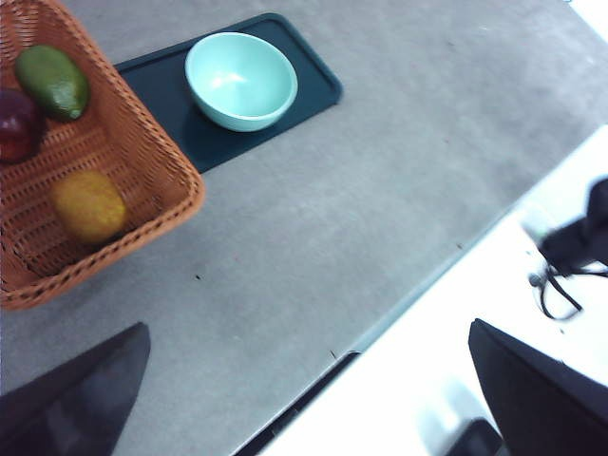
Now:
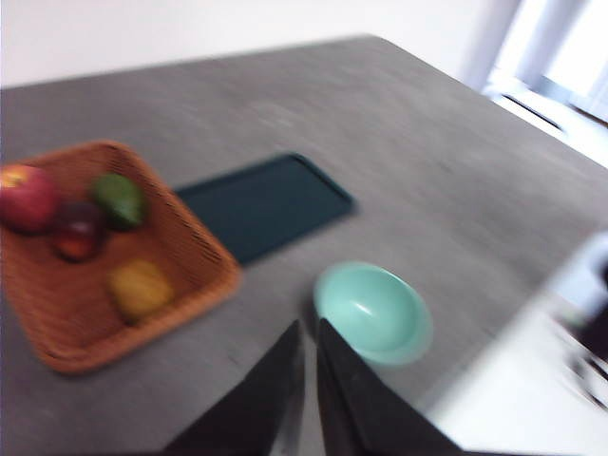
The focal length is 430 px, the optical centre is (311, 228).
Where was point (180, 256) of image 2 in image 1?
[136, 158]
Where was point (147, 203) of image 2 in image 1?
[91, 87]
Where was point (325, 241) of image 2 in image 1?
[303, 139]
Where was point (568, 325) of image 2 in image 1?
[538, 241]
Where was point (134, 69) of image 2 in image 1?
out of view
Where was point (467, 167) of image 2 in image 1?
[473, 43]
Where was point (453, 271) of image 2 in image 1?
[436, 178]
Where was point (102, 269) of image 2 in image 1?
[45, 170]
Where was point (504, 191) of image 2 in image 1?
[507, 78]
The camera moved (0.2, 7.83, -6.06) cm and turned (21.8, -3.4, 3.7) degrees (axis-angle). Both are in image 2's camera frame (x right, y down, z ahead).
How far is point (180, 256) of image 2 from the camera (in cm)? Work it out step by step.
Same point in image 1: (136, 158)
Lens distortion: small
Corrected for the turn = (136, 158) rotated by (-21.8, 3.4, -3.7) degrees = (164, 334)
Disparity in y = 334 - 256 = 78 px
Pixels from centre = 334 - 228 = 106 px
Depth = (focal length * move down - pixels from centre * move ahead) / disparity = (430 * 7.83 - 106 * (-6.06)) / 78 = (3366.9 - (-642.36)) / 78 = 4009.26 / 78 = 51.4 cm
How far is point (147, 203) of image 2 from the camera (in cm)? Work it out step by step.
Same point in image 1: (91, 87)
Lens distortion: small
Corrected for the turn = (91, 87) rotated by (-21.8, 3.4, -3.7) degrees = (128, 269)
Disparity in y = 269 - 203 = 66 px
Pixels from centre = 269 - 228 = 41 px
Depth = (focal length * move down - pixels from centre * move ahead) / disparity = (430 * 7.83 - 41 * (-6.06)) / 66 = (3366.9 - (-248.46)) / 66 = 3615.36 / 66 = 54.8 cm
